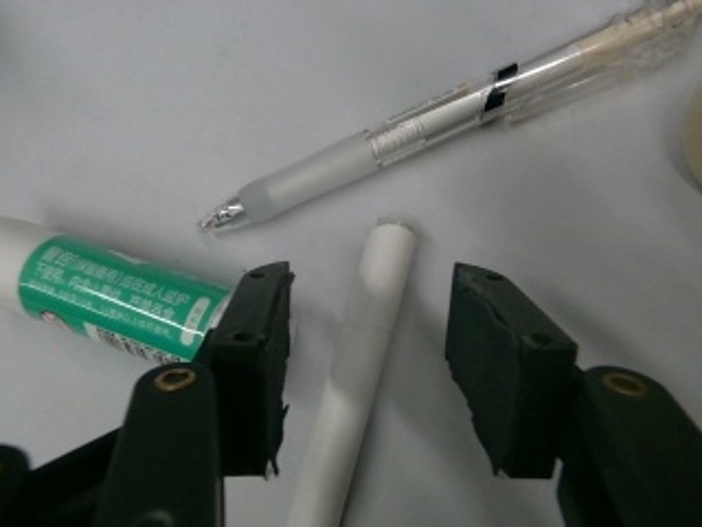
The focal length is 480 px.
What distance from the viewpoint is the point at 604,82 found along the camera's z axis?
12.8 centimetres

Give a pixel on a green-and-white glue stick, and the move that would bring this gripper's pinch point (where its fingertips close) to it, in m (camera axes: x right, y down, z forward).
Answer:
(93, 290), offset (-0.066, 0.000, 0.002)

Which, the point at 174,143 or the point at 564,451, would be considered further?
the point at 174,143

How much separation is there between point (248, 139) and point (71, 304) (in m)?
0.068

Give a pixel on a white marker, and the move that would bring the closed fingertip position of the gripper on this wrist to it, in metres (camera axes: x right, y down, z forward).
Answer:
(356, 363), offset (-0.001, 0.019, 0.010)

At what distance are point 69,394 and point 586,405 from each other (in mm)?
139

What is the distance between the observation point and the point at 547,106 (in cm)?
13.0

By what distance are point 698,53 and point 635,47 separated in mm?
17

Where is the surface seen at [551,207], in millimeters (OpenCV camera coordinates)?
(51, -14, 125)

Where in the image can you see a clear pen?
(426, 126)

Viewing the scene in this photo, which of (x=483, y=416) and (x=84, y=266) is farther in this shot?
(x=84, y=266)

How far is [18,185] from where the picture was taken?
156mm

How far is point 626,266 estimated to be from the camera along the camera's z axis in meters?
0.119

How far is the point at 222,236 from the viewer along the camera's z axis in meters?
0.139

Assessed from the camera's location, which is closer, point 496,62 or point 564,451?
point 564,451

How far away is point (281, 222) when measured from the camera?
137 mm

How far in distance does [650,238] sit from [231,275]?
109 millimetres

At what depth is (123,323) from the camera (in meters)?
0.112

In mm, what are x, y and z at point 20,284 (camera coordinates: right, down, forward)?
(-86, 5, 118)

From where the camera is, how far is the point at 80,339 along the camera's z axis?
14.2 cm
